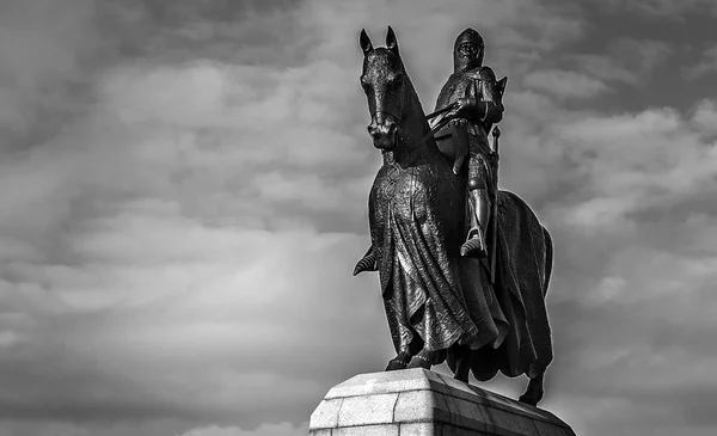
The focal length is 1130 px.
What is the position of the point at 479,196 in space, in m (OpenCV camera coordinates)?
(1.52, -0.27, 14.20)

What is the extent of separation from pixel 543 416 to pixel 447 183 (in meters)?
3.71

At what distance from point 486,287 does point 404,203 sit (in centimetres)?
179

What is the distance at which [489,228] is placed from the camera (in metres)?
14.7

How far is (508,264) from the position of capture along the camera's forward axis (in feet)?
50.4

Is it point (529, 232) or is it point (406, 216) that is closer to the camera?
point (406, 216)

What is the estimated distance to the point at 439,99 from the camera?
54.2 ft

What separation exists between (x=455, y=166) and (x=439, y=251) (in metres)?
1.42

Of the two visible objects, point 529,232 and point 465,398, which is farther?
point 529,232

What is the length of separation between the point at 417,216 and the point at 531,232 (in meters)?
3.55

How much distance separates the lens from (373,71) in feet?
44.2

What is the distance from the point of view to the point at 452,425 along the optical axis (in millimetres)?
12523

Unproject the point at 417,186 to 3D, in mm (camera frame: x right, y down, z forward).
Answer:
(721, -379, 13805)

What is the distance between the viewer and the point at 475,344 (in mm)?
13781

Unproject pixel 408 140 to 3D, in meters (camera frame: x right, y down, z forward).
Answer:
(0.61, -0.95, 13.89)

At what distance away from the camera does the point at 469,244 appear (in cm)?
1376

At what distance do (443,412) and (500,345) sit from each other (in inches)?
123

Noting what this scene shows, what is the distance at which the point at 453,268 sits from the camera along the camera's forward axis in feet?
45.2

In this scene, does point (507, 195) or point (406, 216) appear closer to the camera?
point (406, 216)

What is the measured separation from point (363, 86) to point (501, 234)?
314cm

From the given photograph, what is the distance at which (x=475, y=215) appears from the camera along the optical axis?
14078 mm
